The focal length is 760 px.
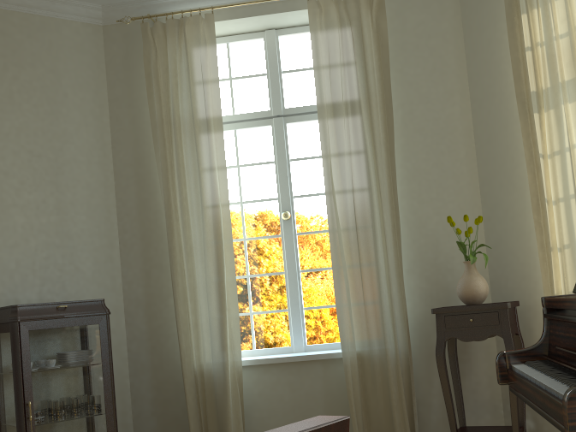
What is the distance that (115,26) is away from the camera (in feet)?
19.4

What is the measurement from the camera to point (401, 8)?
5.63 metres

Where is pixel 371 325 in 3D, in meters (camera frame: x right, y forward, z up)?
(0.59, 5.25, -0.76)

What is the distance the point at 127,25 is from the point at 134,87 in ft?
1.61

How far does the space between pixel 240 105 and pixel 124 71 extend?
921 millimetres

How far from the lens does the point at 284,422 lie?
214 inches

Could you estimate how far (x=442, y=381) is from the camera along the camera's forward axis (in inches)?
194

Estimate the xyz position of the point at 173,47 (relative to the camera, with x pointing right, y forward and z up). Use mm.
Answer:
(-840, 5662, 1233)

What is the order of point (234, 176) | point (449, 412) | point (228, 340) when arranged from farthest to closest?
point (234, 176) > point (228, 340) > point (449, 412)

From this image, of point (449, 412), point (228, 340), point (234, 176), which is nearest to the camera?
point (449, 412)

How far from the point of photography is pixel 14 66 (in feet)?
17.9

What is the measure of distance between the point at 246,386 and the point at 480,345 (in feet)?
5.61

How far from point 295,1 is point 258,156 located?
1.19 meters

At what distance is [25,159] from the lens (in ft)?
17.7

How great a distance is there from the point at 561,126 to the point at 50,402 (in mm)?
3610

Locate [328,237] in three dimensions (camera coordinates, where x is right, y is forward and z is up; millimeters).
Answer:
(310, 5844, -166)

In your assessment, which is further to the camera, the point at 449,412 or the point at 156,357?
the point at 156,357

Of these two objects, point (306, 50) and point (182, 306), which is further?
point (306, 50)

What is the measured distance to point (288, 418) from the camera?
5.43 meters

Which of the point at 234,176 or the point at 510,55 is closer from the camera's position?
the point at 510,55

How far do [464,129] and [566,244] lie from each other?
1.23 metres

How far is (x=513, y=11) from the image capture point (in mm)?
4998

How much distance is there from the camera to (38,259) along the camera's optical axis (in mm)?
5348
